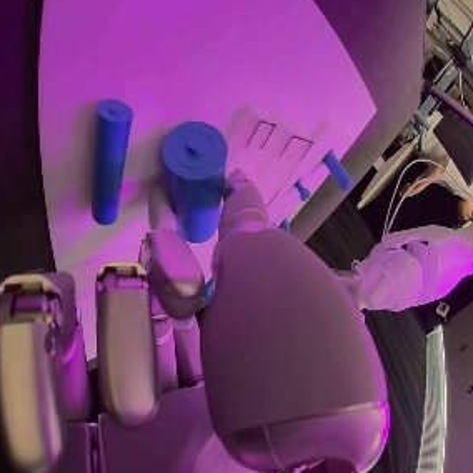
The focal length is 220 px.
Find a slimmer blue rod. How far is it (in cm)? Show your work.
Location: (110, 159)
Opposite edges: (103, 224), (116, 100)
Apparent span = √((116 − 103)² + (224 − 100)²) = 125 px
Actual span ≈ 4.8 cm
Depth = focal length × actual span / apparent span = 220 × 4.8 / 125 = 8.4 cm
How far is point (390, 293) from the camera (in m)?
0.304
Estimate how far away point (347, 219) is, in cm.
176.3
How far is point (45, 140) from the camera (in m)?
0.071
